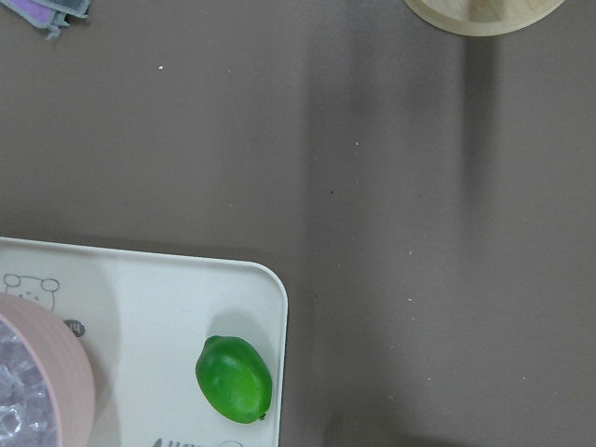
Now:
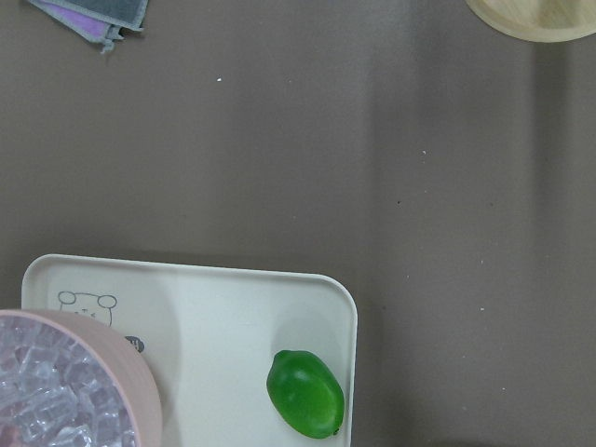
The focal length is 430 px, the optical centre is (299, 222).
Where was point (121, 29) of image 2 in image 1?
[67, 16]
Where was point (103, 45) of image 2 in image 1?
[49, 31]
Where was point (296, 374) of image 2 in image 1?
[222, 359]
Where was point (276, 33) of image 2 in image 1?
[216, 22]
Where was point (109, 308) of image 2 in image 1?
[52, 292]
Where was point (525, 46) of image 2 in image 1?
[456, 39]
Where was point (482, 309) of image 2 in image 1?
[410, 299]
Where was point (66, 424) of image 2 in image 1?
[2, 402]
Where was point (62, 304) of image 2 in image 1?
[8, 287]
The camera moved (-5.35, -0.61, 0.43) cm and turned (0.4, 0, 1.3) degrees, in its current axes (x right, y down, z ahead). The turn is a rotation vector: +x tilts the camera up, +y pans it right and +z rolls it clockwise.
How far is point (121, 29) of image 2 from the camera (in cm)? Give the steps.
Match in image 1: (67, 16)
Lens distortion: small
Without the rotation = (67, 16) rotated by (-0.4, 0, -1.3) degrees = (63, 25)
Parallax in x = 63 - 121 = -58 px
Pixels from centre = 63 - 299 = -236 px
Depth = (focal length * move right - pixels from centre * move ahead) / parallax = (430 * (-5.35) - (-236) * 0.43) / (-58) = (-2300.5 - (-101.48)) / (-58) = -2199.02 / (-58) = 37.9 cm
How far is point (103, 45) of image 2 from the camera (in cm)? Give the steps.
Match in image 1: (49, 31)
Lens distortion: small
Without the rotation = (49, 31) rotated by (-0.4, 0, -1.3) degrees = (46, 40)
Parallax in x = 46 - 103 = -57 px
Pixels from centre = 46 - 299 = -253 px
Depth = (focal length * move right - pixels from centre * move ahead) / parallax = (430 * (-5.35) - (-253) * 0.43) / (-57) = (-2300.5 - (-108.79)) / (-57) = -2191.71 / (-57) = 38.5 cm
